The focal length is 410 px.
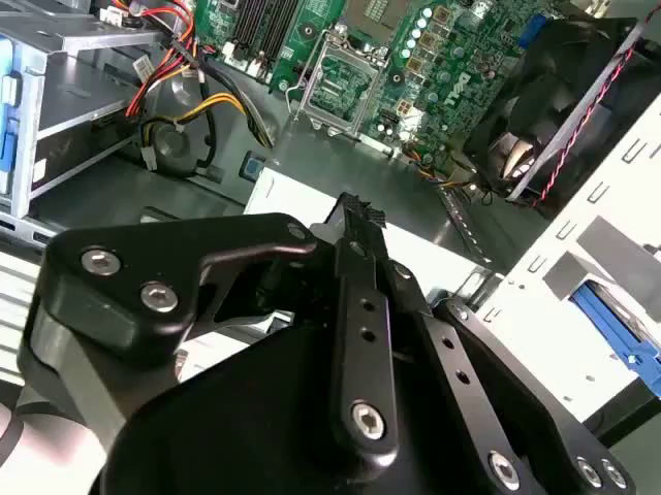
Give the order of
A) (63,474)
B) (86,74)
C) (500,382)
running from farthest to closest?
(63,474) → (86,74) → (500,382)

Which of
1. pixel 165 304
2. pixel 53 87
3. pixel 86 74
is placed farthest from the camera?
pixel 86 74

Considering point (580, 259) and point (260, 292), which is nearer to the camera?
point (260, 292)

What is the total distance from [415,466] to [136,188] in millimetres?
315

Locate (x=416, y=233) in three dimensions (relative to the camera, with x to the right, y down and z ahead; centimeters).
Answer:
(4.8, -0.6, 22.4)

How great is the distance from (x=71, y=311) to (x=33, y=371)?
23mm

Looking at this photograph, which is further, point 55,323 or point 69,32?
point 69,32

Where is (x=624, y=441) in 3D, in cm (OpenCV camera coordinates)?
(119.3, 79.5, 163.3)

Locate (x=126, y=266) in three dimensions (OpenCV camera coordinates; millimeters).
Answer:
(-37, 4, 74)

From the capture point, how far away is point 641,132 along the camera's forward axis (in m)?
0.18

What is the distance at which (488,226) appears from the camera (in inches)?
10.03

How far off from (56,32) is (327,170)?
0.511ft

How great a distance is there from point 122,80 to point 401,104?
22.0 cm

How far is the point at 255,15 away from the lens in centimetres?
29.1

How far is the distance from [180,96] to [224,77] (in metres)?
0.05

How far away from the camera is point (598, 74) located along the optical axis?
0.19 metres

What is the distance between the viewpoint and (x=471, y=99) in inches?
12.52

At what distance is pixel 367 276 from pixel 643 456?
2.04 m

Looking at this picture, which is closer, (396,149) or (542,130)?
(542,130)

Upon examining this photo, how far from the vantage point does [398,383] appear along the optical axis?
84mm

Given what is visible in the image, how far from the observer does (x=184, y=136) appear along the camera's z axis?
0.35 metres

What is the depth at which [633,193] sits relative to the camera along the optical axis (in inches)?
14.28

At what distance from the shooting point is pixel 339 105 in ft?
1.05
